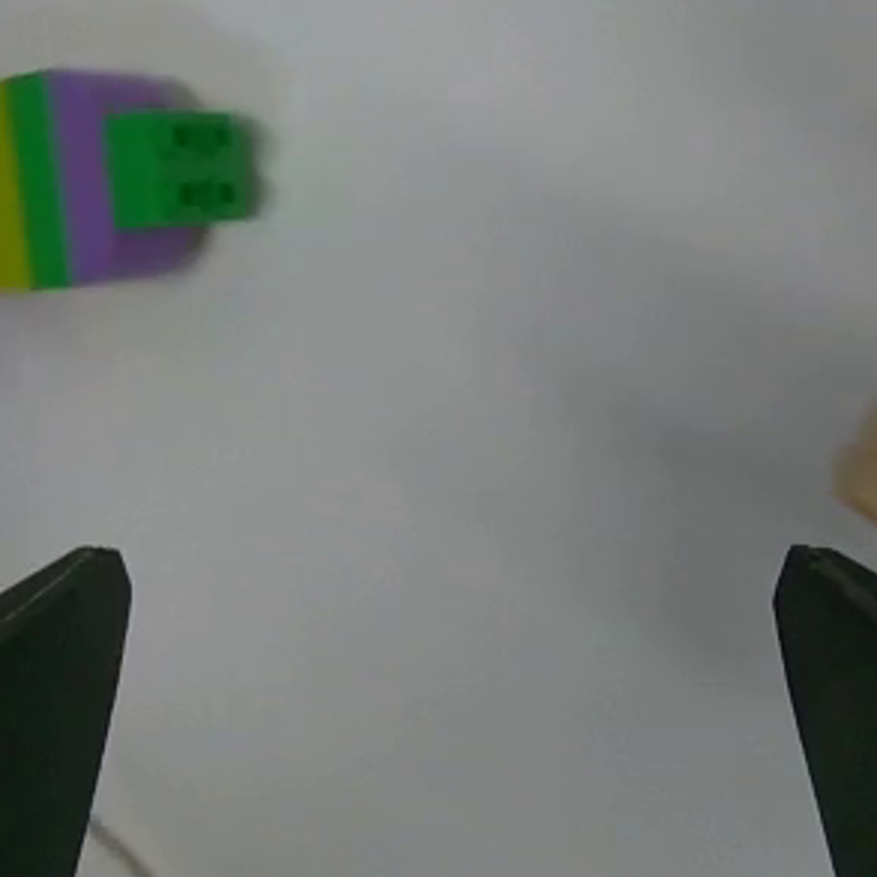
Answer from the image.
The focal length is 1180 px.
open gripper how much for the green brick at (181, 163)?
1.7 inches.
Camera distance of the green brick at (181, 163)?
13.1 inches.
